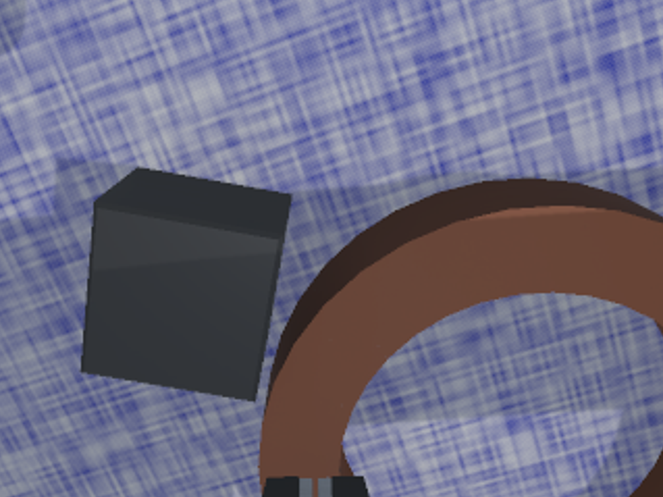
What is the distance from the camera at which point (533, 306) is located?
165mm

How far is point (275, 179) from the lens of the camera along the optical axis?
0.514 ft

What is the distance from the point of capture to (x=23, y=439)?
17.4cm

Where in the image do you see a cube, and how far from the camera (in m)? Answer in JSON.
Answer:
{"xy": [183, 281], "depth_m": 0.129}

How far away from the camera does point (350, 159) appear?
0.510ft

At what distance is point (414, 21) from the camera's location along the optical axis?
0.486 ft

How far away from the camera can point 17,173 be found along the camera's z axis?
15.6 centimetres

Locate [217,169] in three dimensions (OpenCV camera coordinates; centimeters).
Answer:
(-2.4, -1.6, 15.6)

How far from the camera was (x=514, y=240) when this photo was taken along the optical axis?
13.6 cm

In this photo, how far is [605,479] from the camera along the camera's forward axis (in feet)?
0.58
